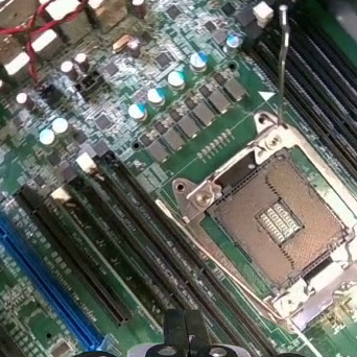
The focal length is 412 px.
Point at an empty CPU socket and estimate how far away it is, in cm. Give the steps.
Position in the image: (278, 217)
Opposite edges: (244, 179), (314, 266)
Size in pixels = √((314 − 244)² + (266 − 179)²) = 112 px
Real size ≈ 5.8 cm
Distance from the camera = focal length × real size / size in pixels = 412 × 5.8 / 112 = 21.3 cm
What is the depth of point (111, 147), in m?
0.22
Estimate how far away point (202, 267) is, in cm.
21.5
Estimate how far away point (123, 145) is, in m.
0.22
